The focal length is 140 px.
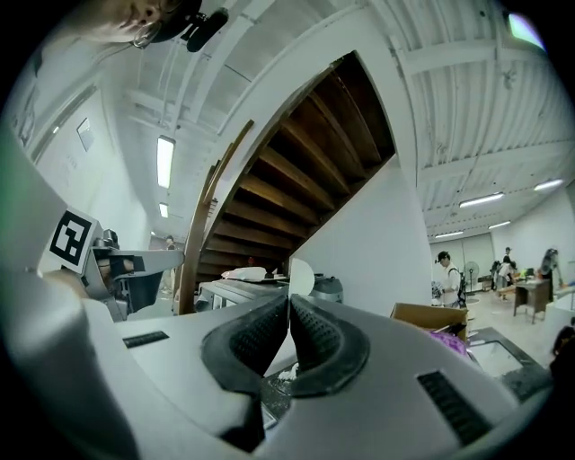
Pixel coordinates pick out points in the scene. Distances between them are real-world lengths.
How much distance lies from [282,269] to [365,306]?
1356mm

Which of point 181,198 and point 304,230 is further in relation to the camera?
point 181,198

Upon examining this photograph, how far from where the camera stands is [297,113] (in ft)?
2.728

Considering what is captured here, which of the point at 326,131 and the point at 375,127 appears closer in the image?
the point at 326,131

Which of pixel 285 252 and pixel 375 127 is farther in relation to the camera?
pixel 285 252

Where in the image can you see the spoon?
(299, 277)

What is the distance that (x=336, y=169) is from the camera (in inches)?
53.55

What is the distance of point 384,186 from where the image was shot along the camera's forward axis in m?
1.414

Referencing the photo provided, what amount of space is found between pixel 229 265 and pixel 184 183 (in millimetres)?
1959

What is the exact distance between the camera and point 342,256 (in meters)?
1.614

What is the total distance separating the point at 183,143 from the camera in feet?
4.492

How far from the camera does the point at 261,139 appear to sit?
2.733 feet

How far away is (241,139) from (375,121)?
135.7 centimetres

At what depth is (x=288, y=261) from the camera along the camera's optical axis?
2181 mm

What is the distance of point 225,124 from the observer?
3.312 ft

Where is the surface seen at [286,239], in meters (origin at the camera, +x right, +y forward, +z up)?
(-0.056, 1.959, -0.158)

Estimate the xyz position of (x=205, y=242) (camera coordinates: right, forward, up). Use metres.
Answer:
(-0.891, 1.287, -0.142)

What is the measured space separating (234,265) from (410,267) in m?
2.153
